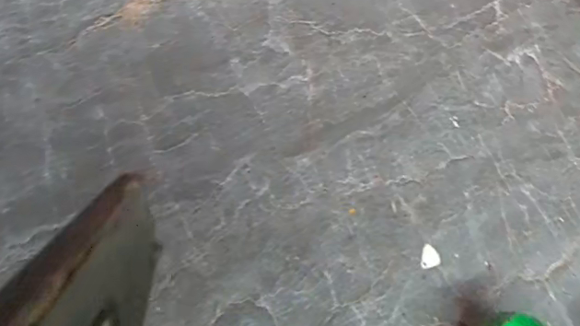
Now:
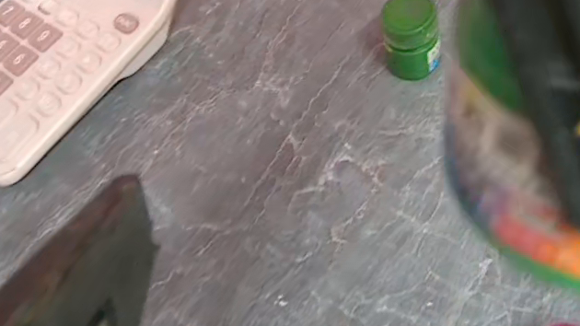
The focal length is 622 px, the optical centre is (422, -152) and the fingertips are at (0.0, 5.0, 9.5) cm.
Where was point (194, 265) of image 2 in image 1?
[400, 40]
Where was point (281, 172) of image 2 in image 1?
[482, 25]
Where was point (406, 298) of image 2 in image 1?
[545, 200]
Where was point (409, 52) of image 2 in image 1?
out of view
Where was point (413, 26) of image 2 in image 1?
out of view
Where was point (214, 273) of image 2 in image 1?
[413, 58]
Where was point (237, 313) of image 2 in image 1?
[421, 102]
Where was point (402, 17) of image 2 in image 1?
out of view
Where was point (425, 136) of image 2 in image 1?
out of view
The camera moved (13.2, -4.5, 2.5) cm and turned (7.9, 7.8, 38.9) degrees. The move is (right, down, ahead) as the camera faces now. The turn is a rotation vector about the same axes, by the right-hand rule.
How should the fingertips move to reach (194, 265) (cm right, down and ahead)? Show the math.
Match in image 1: (400, 40)
Lens distortion: small
With the camera's turn undone = (400, 40) rotated by (-7.9, -7.8, -38.9) degrees = (480, 130)
Disparity in x = 480 − 194 = 286 px
Pixels from centre = 480 − 422 = 58 px
Depth = (focal length × move right − pixels from centre × move ahead) / disparity = (622 × 13.2 − 58 × 2.5) / 286 = (8210.4 − 145) / 286 = 8065.4 / 286 = 28.2 cm
Right of the camera ≈ -10.4 cm
Down from the camera ≈ 17.7 cm
Offset = (right, down, depth) − fingertips = (-10.4, 17.7, 28.2) − (0.0, 5.0, 9.5) = (-10.4, 12.7, 18.7) cm
Between the fingers? no
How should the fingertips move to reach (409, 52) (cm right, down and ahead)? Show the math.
Match in image 1: out of view, so can't triangulate
Depth ≈ 35.7 cm
Right of the camera ≈ -0.8 cm
Down from the camera ≈ 10.9 cm
Offset = (right, down, depth) − fingertips = (-0.8, 10.9, 35.7) − (0.0, 5.0, 9.5) = (-0.8, 5.9, 26.2) cm
Between the fingers? no
